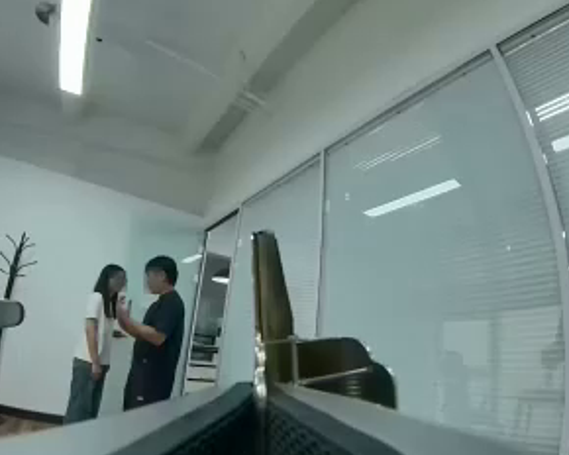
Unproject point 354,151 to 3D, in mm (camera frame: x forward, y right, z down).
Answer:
(1650, 397, -428)

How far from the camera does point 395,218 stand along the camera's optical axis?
130.3 centimetres

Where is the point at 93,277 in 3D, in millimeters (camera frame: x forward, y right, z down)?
(2616, -1940, 502)

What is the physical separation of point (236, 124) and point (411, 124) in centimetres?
247.2

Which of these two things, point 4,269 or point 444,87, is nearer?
point 444,87

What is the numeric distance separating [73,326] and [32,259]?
78.6cm

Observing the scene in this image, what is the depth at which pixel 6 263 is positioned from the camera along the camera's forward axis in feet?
7.014

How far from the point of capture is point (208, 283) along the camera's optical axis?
3.249m

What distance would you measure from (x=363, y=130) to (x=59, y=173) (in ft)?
9.988

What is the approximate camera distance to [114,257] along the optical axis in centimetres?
279.8

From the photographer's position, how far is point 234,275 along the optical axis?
2.460m

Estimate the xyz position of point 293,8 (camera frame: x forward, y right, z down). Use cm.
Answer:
(187.2, 9.3, -157.0)

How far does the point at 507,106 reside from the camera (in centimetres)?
96.8

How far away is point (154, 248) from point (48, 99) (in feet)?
7.239

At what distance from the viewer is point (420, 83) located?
1.326 meters

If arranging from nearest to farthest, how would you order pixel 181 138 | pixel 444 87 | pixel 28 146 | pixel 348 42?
pixel 444 87 < pixel 348 42 < pixel 28 146 < pixel 181 138

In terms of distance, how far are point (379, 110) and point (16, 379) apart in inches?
143.99

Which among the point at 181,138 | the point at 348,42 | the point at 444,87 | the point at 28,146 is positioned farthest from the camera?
the point at 181,138

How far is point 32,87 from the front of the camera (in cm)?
246.4

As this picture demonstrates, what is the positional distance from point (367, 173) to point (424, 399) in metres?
1.071

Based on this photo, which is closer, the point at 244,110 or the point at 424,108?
the point at 424,108

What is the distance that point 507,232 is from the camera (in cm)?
88.7

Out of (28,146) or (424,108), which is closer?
(424,108)
